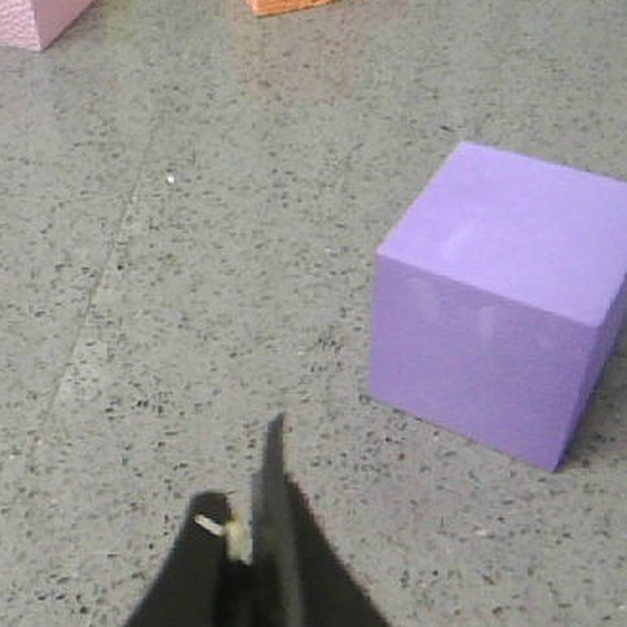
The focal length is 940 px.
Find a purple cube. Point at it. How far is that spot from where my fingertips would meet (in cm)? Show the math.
Where the fingertips would meet: at (255, 561), depth ≈ 11.7 cm
Purple cube: at (511, 262), depth ≈ 24.5 cm
Ahead = object depth − fingertip depth = 24.5 − 11.7 = 12.8 cm
Right of the fingertips ≈ 7.0 cm
Down from the fingertips ≈ -4.2 cm
Distance = √(ahead² + right² + down²) = √(12.8² + 7.0² + (-4.2)²) = 15.2 cm
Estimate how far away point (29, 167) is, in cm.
39.1
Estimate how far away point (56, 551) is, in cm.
25.9
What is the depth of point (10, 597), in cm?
25.0
